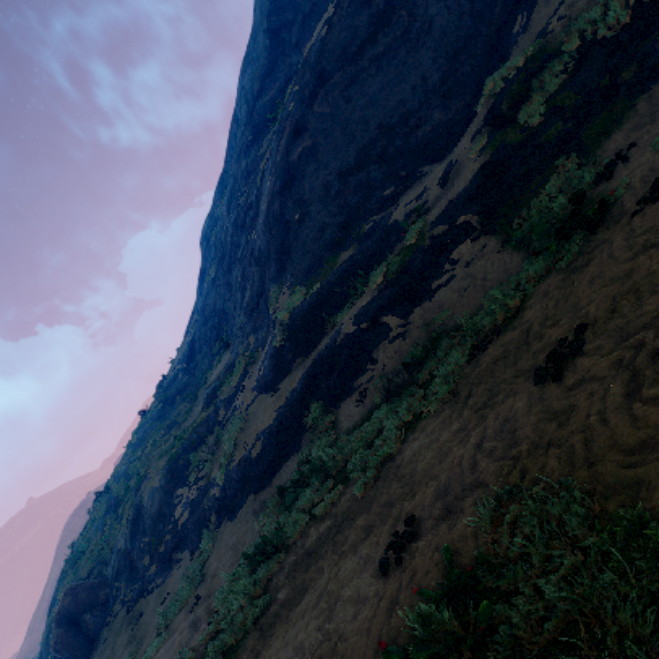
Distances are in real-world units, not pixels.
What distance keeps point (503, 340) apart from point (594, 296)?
1794mm

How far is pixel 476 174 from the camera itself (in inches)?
498

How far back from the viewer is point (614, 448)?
11.3 feet

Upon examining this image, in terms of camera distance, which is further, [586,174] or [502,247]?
[502,247]

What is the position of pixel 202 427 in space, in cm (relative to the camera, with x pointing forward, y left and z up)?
(2345, 566, -449)

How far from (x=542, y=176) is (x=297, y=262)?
35.8 ft

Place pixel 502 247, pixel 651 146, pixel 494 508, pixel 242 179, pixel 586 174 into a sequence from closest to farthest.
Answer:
pixel 494 508 → pixel 651 146 → pixel 586 174 → pixel 502 247 → pixel 242 179

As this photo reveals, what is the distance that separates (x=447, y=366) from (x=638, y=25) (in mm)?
8066

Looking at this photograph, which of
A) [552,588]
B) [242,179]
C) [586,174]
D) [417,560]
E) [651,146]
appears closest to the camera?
[552,588]

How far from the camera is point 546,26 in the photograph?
45.4 feet

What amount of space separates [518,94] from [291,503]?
11.2 m

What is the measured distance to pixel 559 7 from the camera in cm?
1372

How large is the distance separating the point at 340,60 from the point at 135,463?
83.2ft

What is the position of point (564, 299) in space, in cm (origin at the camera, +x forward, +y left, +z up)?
(640, -295, 36)

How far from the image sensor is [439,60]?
756 inches

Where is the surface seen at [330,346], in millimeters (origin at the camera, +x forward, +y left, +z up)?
(14484, -55, -527)

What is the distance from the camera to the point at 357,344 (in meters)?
13.5

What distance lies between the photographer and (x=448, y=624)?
319 cm

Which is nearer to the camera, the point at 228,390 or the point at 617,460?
the point at 617,460

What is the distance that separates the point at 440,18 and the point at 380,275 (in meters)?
11.1

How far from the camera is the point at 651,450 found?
3121 millimetres

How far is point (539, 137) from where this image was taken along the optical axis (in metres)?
11.6
